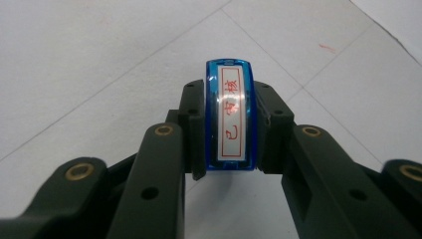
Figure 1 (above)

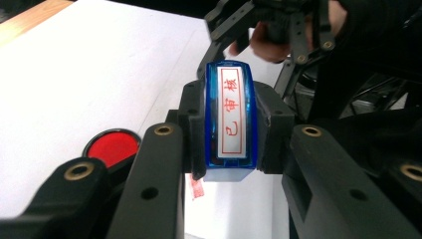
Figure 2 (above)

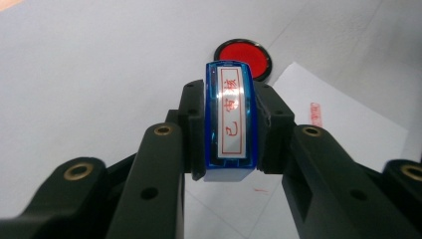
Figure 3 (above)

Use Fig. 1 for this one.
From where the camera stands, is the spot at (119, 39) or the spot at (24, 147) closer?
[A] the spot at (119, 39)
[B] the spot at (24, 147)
[B]
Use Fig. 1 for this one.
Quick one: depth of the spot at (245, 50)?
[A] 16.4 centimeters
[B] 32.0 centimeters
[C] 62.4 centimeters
[A]
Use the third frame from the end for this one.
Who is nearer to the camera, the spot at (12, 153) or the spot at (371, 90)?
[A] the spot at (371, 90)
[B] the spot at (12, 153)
[B]
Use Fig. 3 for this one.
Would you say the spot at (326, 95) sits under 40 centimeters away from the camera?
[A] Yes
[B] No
[A]
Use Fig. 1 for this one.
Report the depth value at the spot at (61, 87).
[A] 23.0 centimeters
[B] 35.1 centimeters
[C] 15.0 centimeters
[C]
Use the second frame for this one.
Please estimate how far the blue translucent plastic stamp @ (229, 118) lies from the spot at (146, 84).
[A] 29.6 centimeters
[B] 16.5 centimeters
[A]
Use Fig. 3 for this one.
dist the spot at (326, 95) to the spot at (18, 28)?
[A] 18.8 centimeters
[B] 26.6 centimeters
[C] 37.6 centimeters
[C]
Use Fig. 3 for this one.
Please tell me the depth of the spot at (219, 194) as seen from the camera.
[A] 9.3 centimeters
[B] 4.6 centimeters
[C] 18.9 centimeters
[C]
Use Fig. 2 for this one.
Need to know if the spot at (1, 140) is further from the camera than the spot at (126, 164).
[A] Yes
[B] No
[A]
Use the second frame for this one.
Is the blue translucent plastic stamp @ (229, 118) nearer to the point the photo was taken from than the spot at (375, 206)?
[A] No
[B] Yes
[A]
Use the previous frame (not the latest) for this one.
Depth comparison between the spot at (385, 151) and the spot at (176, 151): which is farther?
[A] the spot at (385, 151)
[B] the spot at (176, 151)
[A]
